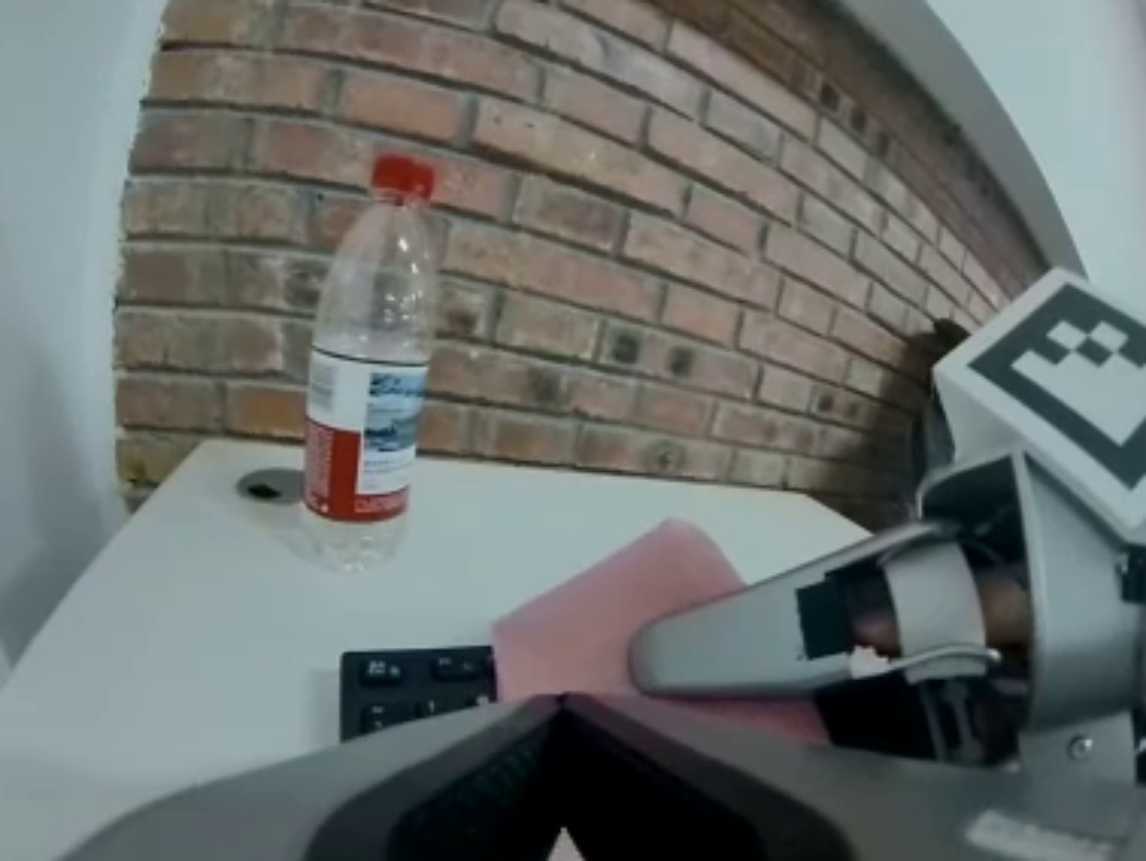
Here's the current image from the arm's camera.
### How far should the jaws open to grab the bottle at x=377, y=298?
approximately 5.8 cm

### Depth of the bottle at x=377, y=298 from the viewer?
approximately 21.2 cm

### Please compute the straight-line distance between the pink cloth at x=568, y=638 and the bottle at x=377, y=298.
approximately 18.2 cm

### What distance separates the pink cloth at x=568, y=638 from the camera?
approximately 17.0 cm

